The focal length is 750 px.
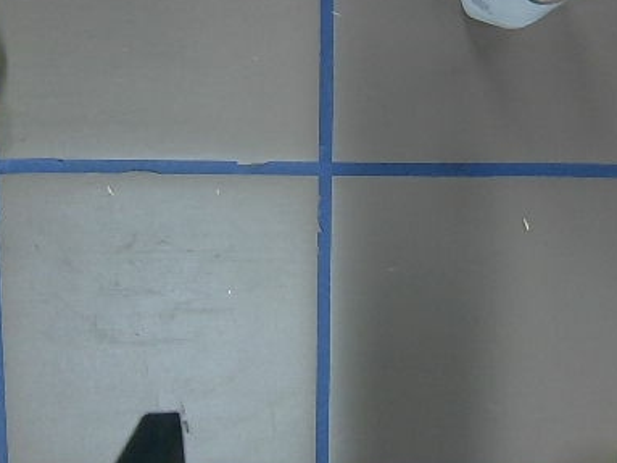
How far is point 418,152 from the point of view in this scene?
1.783ft

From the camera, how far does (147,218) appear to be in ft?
1.80

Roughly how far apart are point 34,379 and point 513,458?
36.3cm

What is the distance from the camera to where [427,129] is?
0.54 m

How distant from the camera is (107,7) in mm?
535

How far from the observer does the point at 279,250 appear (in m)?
0.55

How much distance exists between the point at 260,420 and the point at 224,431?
2.8 cm

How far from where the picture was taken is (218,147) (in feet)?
1.79

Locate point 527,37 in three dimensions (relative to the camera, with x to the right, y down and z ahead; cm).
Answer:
(15.7, -13.9, 53.4)

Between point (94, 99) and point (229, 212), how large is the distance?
123 mm

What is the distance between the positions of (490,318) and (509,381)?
5.1 centimetres

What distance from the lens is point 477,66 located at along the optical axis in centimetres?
53.7

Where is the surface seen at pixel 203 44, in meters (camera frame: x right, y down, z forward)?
(-0.073, -0.131, 0.537)

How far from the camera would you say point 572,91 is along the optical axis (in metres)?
0.54

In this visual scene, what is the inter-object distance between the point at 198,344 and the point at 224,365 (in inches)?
0.97

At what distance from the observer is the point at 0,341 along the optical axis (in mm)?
561

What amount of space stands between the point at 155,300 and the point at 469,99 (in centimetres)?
27.1

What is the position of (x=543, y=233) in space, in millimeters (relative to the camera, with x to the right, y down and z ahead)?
(174, 1, 549)
